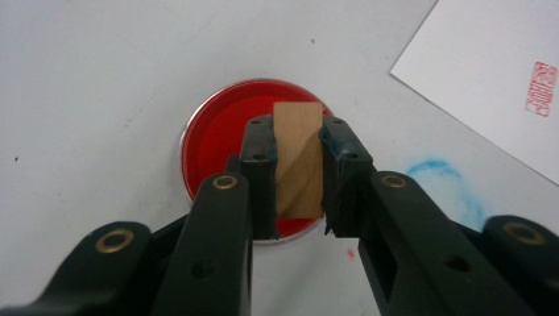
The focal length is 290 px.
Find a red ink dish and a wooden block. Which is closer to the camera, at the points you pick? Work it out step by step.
Red ink dish: at (243, 102), depth ≈ 14.1 cm
Wooden block: at (297, 115), depth ≈ 9.7 cm
Compare the depths: 9.7 < 14.1
Closer: wooden block
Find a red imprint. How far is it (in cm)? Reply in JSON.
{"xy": [543, 75], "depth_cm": 16.6}
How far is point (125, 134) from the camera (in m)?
0.15
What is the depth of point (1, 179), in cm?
14.0
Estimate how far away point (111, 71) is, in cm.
15.4
